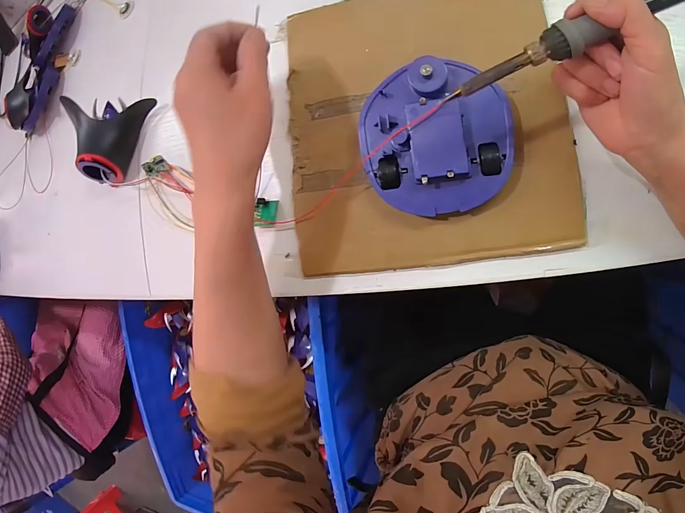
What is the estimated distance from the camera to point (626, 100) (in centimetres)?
15.5

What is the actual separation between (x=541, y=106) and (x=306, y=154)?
7.20 inches

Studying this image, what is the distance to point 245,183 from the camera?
22.7cm

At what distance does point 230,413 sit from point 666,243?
0.356 metres

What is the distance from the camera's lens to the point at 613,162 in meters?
0.226

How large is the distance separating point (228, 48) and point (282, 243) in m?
0.158

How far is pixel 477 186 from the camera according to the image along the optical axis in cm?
24.5

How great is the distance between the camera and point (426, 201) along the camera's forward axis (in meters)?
0.256

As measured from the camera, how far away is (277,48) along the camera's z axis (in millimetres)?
295

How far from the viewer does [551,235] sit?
0.247 m

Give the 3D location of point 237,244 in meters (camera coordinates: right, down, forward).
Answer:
(-0.067, -0.007, 0.238)

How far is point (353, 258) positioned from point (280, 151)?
106 mm

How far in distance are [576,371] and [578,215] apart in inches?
7.08

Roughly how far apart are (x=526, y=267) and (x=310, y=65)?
234 millimetres

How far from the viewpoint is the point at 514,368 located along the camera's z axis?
1.075 ft

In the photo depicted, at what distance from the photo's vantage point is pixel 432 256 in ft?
0.904

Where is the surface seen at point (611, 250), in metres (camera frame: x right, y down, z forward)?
(0.200, -0.002, 0.237)

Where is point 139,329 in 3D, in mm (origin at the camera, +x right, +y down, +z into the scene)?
(-379, 136, 623)
